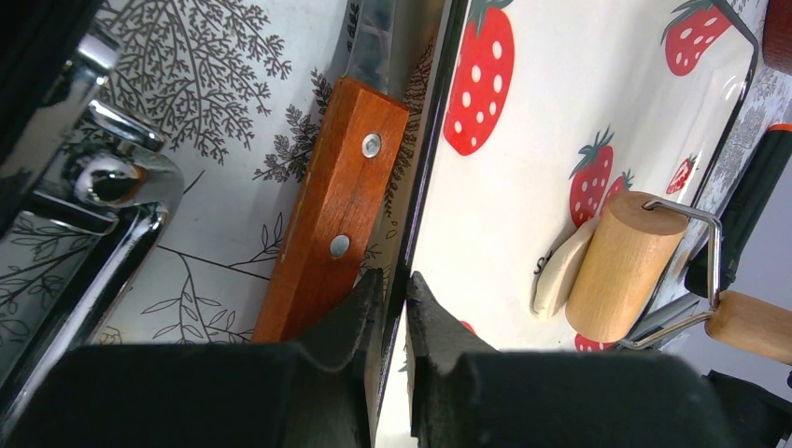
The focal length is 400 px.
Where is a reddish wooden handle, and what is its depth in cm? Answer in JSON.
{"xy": [345, 181], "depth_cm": 11.2}
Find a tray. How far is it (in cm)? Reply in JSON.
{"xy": [584, 120], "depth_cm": 20.7}
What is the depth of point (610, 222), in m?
0.229
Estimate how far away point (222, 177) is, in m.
0.103
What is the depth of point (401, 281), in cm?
13.5
